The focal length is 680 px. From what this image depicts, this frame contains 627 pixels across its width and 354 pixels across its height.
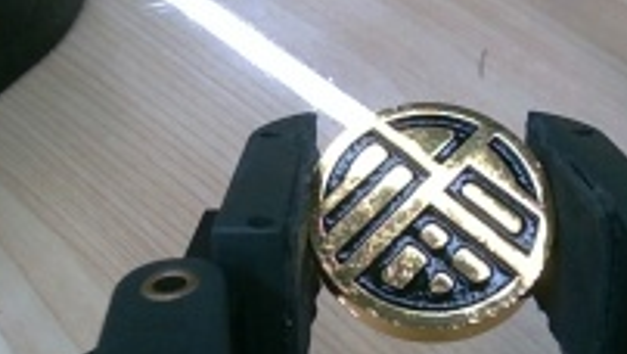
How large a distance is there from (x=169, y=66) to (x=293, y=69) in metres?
0.040

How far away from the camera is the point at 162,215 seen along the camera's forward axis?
0.193 metres

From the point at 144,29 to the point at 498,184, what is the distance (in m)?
0.163

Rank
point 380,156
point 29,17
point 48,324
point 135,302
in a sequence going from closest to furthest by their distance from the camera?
point 135,302 < point 380,156 < point 48,324 < point 29,17

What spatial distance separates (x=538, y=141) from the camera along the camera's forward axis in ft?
0.305

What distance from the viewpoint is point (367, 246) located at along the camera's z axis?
3.47 inches

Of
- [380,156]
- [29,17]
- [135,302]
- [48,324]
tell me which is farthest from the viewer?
[29,17]

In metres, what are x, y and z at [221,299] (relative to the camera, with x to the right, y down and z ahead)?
(-0.009, 0.012, 0.069)

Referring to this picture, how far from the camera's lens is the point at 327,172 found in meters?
0.093

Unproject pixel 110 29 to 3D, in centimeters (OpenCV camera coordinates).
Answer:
(-6.7, -4.9, 22.4)

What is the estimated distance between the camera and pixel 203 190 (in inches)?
7.66

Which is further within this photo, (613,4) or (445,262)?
(613,4)

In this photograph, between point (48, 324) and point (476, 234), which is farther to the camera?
point (48, 324)

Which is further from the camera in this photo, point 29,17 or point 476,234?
point 29,17

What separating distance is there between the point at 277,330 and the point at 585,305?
36 millimetres

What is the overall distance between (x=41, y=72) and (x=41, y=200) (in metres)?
0.045

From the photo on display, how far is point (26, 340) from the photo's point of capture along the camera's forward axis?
0.600 feet

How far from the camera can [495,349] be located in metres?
0.167

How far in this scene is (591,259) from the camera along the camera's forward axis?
0.252 ft

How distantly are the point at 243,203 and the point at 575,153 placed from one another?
0.043 metres

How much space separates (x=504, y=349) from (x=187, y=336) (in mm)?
121

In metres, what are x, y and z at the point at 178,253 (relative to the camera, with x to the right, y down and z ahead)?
(-0.036, 0.020, 0.187)

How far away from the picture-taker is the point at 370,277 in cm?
8.7
